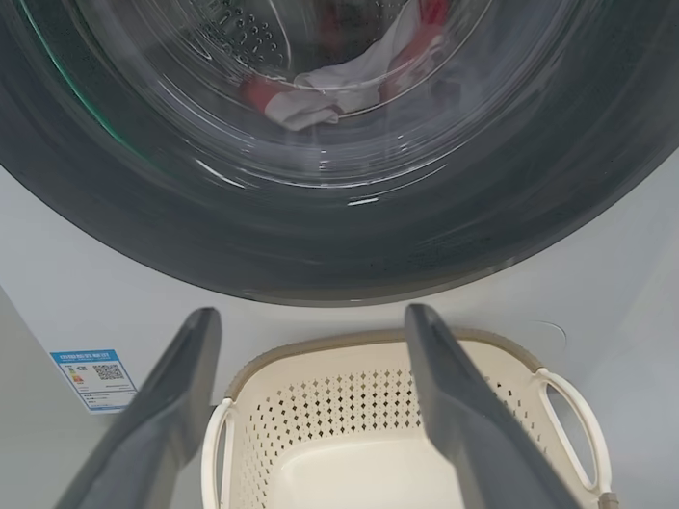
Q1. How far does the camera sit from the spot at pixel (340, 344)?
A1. 42.6 cm

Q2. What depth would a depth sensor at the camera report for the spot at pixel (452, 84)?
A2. 33.8 cm

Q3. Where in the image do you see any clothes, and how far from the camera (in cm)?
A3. (353, 81), 40.2 cm

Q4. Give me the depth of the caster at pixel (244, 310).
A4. I can't see the caster here.

